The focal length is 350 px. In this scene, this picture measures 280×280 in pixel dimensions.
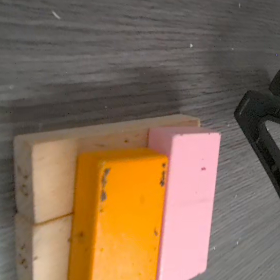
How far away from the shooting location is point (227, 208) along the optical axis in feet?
0.690

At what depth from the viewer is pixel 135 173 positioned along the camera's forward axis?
124 mm

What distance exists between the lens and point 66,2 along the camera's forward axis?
12.9 centimetres

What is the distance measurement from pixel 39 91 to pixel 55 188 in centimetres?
3.2

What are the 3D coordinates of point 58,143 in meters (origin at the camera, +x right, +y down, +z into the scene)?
(-0.024, 0.001, 0.121)

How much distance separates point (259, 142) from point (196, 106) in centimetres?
3.8

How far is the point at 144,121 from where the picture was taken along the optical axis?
0.153 meters

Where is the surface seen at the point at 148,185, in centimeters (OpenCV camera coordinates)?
(0.5, 1.5, 12.9)

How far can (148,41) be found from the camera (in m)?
0.152

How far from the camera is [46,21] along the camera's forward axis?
126 millimetres

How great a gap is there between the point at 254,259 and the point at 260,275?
19 millimetres

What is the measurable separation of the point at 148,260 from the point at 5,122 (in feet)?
0.218

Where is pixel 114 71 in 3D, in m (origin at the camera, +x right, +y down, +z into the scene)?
(-0.009, -0.026, 0.145)

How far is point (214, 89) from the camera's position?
0.183 m

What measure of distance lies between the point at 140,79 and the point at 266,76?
10.2 cm

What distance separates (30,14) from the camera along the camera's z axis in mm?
123

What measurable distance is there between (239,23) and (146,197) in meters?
0.114

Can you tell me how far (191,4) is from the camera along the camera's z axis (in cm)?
16.3
